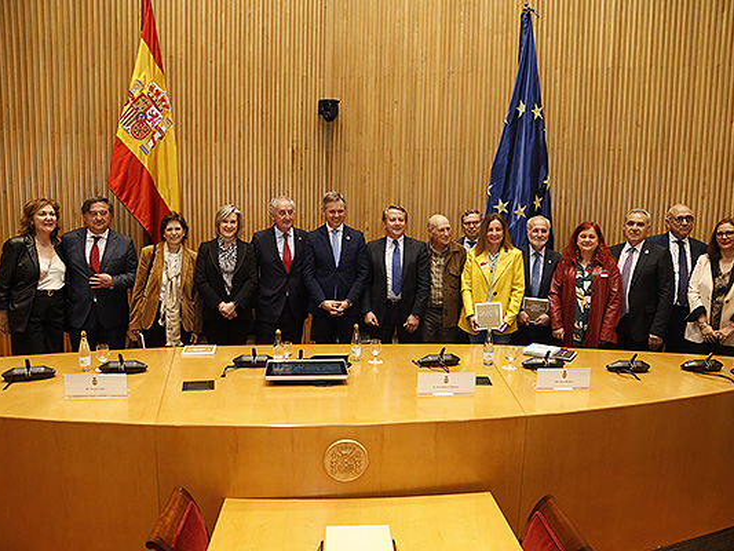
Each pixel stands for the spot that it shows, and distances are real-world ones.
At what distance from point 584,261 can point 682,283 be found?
3.00 ft

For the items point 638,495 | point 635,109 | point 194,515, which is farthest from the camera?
point 635,109

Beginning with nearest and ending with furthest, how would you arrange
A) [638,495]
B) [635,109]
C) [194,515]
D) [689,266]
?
[194,515], [638,495], [689,266], [635,109]

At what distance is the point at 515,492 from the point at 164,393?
153 cm

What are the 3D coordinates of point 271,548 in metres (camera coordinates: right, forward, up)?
(-0.29, 1.70, -0.84)

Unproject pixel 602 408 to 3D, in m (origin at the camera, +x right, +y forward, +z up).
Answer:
(0.99, 2.30, -0.56)

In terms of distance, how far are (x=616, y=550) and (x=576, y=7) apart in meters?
4.45

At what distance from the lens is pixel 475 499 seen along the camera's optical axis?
2.05 m

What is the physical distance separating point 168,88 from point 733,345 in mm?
4973

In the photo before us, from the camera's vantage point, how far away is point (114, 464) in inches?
81.7

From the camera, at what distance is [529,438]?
2.21m

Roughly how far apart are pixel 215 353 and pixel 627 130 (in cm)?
409

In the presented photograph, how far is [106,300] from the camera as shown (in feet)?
13.1

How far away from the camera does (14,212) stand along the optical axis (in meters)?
4.79

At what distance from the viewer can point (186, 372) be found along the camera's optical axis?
108 inches

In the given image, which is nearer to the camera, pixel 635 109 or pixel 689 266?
pixel 689 266

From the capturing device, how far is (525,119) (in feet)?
15.4

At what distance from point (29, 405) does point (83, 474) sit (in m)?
0.40

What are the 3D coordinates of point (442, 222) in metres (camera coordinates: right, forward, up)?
(0.56, 4.10, 0.39)

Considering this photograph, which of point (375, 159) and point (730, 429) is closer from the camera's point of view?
point (730, 429)

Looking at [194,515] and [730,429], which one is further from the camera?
[730,429]

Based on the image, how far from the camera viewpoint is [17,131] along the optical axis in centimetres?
472

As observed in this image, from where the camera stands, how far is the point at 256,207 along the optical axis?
5146 millimetres
